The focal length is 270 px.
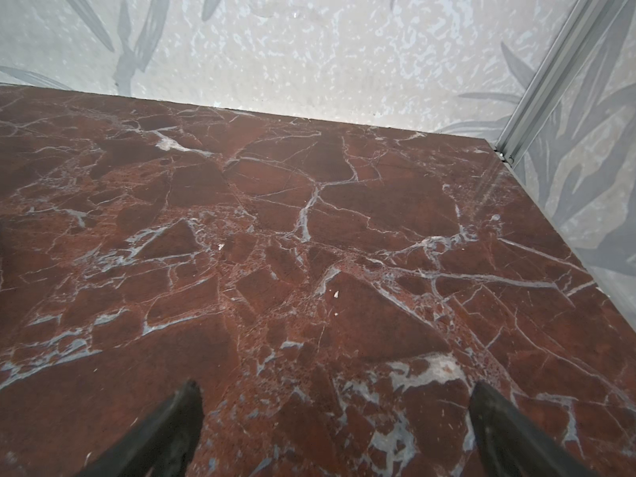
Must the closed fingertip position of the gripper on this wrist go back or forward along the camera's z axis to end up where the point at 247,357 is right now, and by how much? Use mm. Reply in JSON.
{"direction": "forward", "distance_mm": 77}

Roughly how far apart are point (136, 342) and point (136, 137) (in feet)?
0.801

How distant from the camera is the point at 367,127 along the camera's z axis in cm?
39.5

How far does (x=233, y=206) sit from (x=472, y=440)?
0.804 ft

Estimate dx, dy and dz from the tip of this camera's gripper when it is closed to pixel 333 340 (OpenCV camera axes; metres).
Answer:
(0.005, 0.014, 0.088)

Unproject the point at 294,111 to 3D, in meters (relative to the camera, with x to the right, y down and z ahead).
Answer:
(-0.036, -0.186, 0.426)

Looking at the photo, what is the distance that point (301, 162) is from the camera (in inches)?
12.59

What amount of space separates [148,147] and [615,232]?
0.538 m

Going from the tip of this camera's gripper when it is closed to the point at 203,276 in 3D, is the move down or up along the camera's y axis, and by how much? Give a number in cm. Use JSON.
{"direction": "up", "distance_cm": 2.4}

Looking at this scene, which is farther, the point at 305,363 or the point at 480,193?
the point at 480,193

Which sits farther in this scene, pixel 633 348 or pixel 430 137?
pixel 430 137

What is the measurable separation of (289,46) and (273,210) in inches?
9.66

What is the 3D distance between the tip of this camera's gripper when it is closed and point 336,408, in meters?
0.075

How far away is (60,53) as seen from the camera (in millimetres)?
384

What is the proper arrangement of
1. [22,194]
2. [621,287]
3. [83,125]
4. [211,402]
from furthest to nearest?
[83,125] > [621,287] > [22,194] > [211,402]

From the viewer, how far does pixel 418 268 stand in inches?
9.04

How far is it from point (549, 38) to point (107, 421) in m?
0.589

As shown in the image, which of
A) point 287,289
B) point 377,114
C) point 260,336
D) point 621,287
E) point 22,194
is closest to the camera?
point 260,336

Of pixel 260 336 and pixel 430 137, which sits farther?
pixel 430 137

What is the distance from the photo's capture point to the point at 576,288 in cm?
22.9

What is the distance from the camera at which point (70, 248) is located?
0.215 metres

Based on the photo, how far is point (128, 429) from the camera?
0.474 feet

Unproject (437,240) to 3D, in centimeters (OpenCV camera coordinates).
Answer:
(11.6, 0.2, 25.4)

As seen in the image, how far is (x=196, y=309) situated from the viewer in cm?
19.0

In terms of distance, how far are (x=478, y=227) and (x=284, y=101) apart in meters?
0.321

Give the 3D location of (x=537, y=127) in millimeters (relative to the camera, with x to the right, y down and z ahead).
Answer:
(341, -160, 396)

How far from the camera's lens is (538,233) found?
276 millimetres
